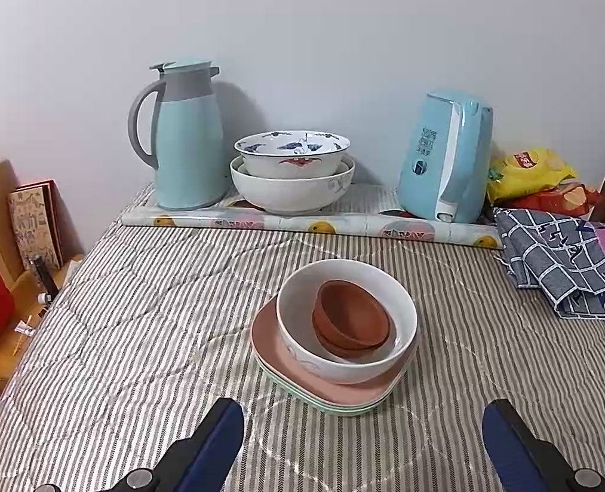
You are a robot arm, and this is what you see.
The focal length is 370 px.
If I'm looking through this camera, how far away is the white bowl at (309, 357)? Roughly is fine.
Approx. 27 cm.
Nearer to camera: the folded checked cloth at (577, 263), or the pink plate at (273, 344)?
The pink plate.
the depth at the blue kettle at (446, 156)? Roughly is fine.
Approx. 49 cm.
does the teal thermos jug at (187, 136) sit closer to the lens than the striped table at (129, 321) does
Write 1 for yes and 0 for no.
0
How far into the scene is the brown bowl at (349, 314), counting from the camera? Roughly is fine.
Approx. 33 cm.
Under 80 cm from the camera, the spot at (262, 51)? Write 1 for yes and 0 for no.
1
